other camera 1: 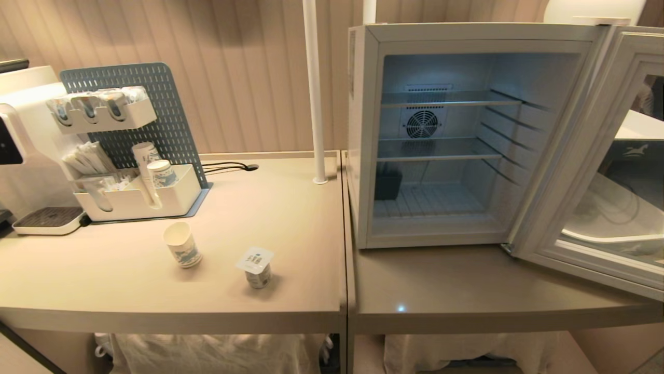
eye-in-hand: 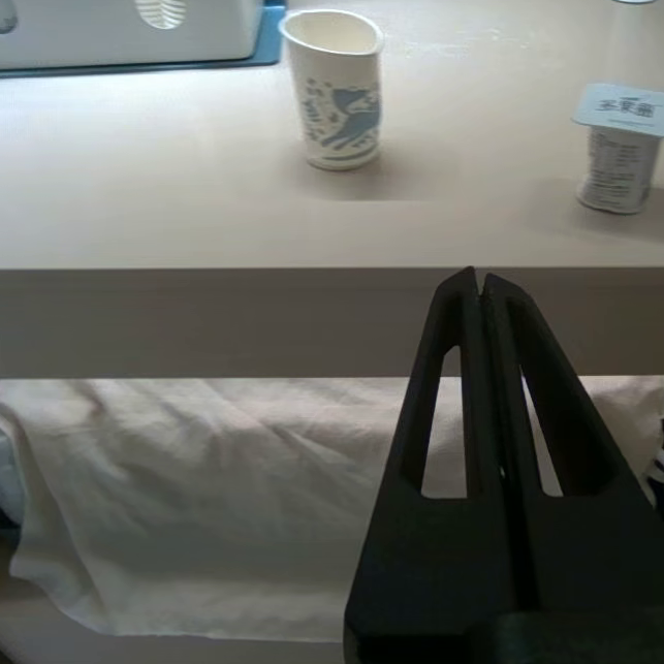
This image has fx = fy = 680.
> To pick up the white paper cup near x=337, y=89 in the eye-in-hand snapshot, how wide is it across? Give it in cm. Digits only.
5.9
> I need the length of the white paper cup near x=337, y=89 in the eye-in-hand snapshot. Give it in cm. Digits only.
10.8
